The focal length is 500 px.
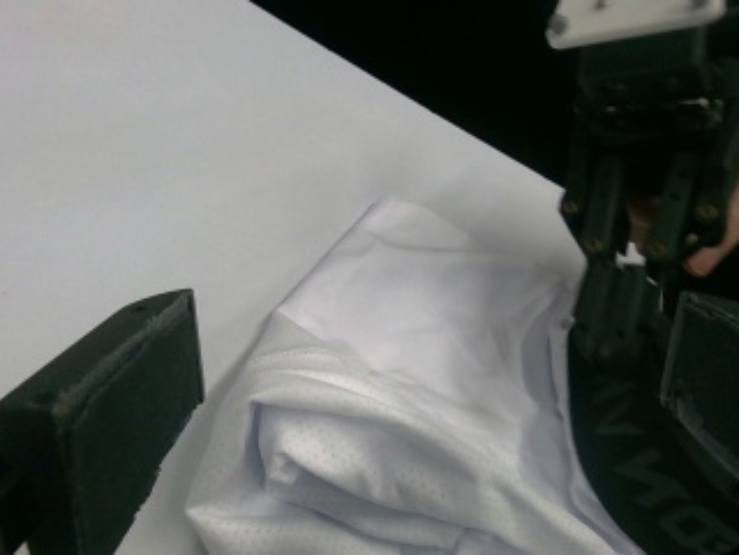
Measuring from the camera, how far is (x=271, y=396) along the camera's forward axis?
13.4 cm

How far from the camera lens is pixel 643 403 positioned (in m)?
0.18

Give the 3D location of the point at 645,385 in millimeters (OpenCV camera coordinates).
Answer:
(100, 39, 176)

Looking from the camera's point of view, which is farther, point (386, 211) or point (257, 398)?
point (386, 211)

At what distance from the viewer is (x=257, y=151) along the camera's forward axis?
30.7 centimetres

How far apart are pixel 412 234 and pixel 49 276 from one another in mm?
181

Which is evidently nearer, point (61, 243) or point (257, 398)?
point (257, 398)

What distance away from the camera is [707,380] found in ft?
0.26

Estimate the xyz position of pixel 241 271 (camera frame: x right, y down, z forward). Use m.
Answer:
(-0.057, -0.003, 0.227)

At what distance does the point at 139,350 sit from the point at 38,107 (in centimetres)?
24.7

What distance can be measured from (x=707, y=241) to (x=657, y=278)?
2.4 cm

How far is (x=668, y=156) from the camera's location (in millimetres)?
198

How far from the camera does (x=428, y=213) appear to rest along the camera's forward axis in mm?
321

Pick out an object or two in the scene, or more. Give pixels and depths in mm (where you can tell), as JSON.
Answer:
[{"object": "band", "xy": [638, 456]}, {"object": "folded cloth", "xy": [396, 405], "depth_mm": 146}]

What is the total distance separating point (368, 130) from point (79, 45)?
19.8 centimetres

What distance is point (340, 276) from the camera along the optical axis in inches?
9.59

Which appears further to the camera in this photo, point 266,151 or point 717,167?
point 266,151

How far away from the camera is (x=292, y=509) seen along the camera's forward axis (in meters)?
0.15
